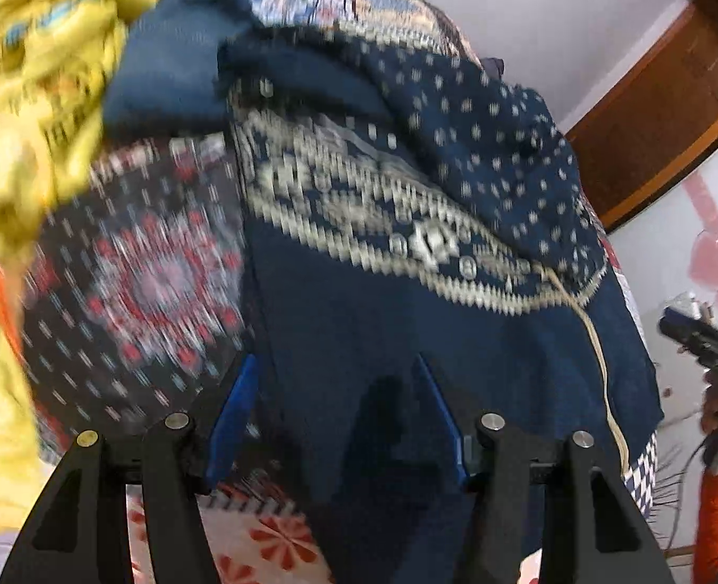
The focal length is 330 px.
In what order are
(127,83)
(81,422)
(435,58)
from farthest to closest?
(435,58) → (127,83) → (81,422)

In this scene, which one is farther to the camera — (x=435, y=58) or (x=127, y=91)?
(x=435, y=58)

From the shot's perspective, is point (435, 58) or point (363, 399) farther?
point (435, 58)

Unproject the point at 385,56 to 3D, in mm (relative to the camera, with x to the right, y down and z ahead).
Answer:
(30, -220, 248)

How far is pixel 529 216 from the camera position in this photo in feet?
0.817

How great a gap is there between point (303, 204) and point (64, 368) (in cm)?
18.6

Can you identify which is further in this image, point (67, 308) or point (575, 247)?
point (575, 247)

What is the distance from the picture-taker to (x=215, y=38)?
0.824 ft

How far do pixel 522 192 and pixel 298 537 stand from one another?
0.322 m

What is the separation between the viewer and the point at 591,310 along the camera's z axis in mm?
248

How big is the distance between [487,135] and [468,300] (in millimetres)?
179

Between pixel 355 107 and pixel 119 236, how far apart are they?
0.201 m

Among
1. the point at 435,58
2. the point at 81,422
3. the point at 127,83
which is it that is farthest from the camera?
the point at 435,58

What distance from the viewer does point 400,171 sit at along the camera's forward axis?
232 mm

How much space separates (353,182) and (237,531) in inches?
9.60

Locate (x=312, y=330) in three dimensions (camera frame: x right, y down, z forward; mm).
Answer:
(-24, 20, 166)

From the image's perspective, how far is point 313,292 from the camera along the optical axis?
176mm

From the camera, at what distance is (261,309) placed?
168 millimetres

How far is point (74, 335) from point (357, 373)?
0.556 ft

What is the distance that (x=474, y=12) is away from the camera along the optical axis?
40.55 inches

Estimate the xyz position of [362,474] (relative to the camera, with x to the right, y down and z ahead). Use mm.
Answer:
(3, 87, 138)

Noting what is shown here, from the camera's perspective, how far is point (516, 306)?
19.9 centimetres

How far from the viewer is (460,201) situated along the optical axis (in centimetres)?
23.4
